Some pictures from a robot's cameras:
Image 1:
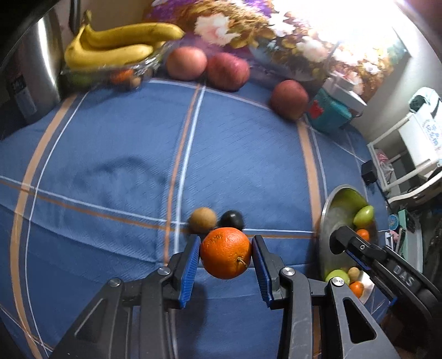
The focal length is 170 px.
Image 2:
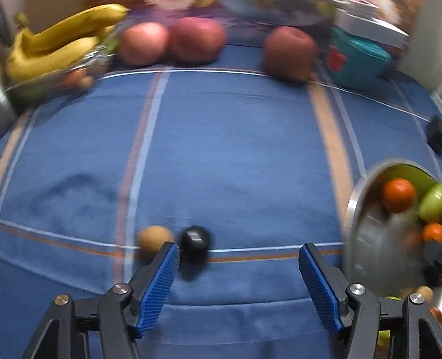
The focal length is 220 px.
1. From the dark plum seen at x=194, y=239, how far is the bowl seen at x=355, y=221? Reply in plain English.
Straight line: 12.6 cm.
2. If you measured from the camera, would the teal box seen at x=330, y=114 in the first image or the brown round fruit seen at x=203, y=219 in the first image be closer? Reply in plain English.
The brown round fruit is closest.
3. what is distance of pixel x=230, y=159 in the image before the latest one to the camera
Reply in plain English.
The camera is 21.5 cm from pixel x=230, y=159 in the image before the latest one.
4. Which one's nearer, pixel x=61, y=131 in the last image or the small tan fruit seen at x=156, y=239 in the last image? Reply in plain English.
That would be the small tan fruit seen at x=156, y=239 in the last image.
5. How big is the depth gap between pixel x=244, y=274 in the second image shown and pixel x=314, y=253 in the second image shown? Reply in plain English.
It's 6.3 cm farther away.
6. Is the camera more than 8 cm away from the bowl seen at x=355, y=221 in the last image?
yes
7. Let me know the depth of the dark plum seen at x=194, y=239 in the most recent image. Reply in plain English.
I'd say 15.3 cm.
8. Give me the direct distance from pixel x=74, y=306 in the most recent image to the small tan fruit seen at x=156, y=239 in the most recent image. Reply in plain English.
8.8 cm or so.
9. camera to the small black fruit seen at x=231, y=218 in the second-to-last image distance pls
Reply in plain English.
I'd say 16.9 cm.
